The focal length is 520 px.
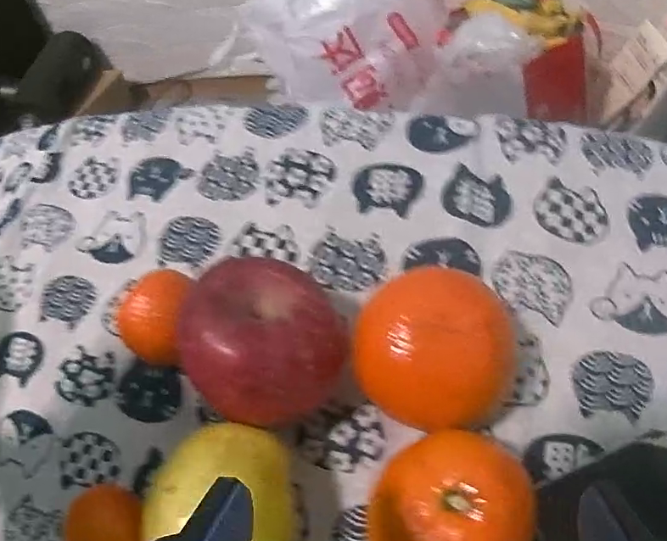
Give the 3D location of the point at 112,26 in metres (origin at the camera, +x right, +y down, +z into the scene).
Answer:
(-0.451, -0.497, 0.903)

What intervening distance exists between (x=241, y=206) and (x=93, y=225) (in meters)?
0.10

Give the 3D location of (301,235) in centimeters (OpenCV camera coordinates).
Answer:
(-1.7, -1.9, 28.1)

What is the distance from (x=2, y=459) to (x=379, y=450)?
0.21 m

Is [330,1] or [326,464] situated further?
[330,1]

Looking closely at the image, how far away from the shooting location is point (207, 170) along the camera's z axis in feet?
1.04

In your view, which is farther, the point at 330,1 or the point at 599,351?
the point at 330,1

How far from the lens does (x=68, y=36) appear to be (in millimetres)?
902

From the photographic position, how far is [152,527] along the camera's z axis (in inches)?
6.59

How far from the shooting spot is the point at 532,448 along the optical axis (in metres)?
0.21

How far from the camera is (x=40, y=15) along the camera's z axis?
0.89m

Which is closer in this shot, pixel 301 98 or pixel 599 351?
pixel 599 351

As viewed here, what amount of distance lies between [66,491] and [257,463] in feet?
0.43

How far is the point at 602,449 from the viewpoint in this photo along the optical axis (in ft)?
0.65

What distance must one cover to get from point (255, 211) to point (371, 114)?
86 millimetres

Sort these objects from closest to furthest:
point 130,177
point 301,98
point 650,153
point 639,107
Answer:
point 650,153, point 130,177, point 639,107, point 301,98

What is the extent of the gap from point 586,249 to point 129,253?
0.842 feet

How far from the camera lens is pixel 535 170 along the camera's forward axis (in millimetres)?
261

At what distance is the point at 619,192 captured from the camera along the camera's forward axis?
244mm

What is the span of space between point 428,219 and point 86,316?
7.90 inches

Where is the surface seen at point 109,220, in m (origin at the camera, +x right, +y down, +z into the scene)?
(-0.144, -0.036, 0.315)

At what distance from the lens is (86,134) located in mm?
353

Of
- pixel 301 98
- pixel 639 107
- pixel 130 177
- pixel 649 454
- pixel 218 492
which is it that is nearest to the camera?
pixel 218 492
